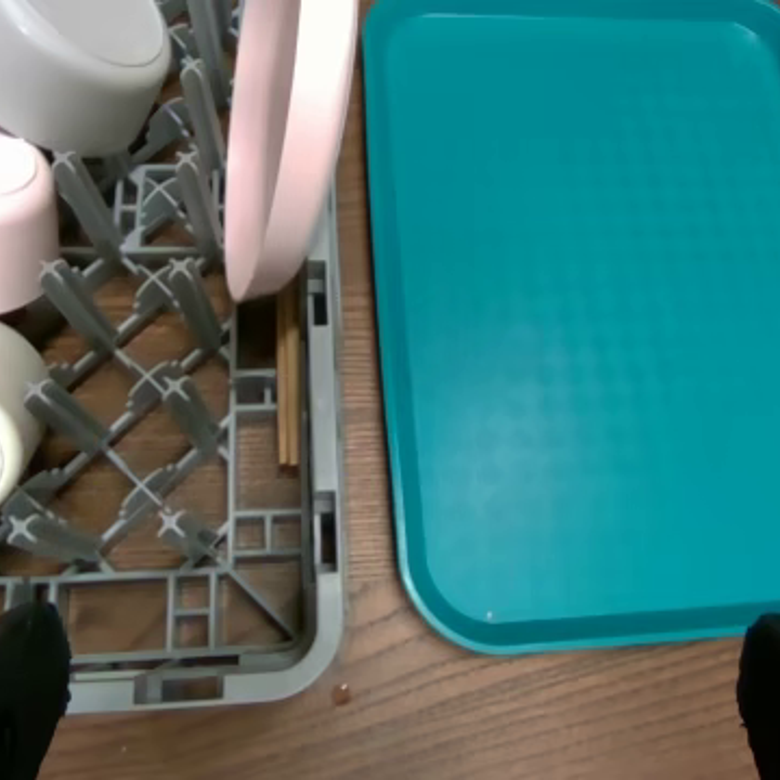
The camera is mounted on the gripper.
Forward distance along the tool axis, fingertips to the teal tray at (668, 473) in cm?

The teal tray at (668, 473): 25.0 cm.

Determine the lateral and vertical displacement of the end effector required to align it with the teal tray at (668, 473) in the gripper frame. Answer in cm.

It's 14.1 cm to the right and 13.4 cm down.

